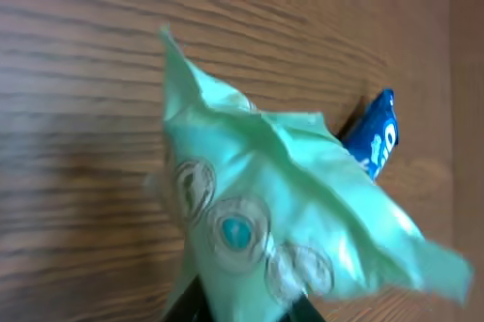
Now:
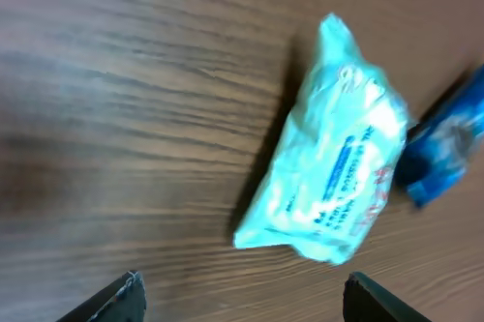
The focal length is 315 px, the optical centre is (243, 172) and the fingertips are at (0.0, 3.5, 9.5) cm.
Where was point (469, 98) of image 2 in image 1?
[358, 140]
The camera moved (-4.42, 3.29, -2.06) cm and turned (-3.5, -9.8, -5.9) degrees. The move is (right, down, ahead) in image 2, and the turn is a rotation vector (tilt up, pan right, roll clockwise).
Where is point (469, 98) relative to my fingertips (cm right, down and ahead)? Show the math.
Match in image 1: (358, 140)
Lens distortion: small
Corrected for the turn = (358, 140) rotated by (3.5, 9.8, 5.9) degrees = (429, 133)
Shift in x = 429 - 469 = -40 px
Pixels from centre = 429 - 243 = 186 px
Depth = (focal length * move right - pixels from centre * move ahead) / shift = (315 * (-4.42) - 186 * (-2.06)) / (-40) = (-1392.3 - (-383.16)) / (-40) = -1009.14 / (-40) = 25.2 cm
Right of the camera: about 18.4 cm
Down from the camera: about -6.0 cm
From the fingertips = (right, down, depth) - fingertips = (18.4, -6.0, 25.2) - (0.0, 3.5, 9.5) = (18.4, -9.5, 15.7) cm
Would the fingertips close on that exact spot? no
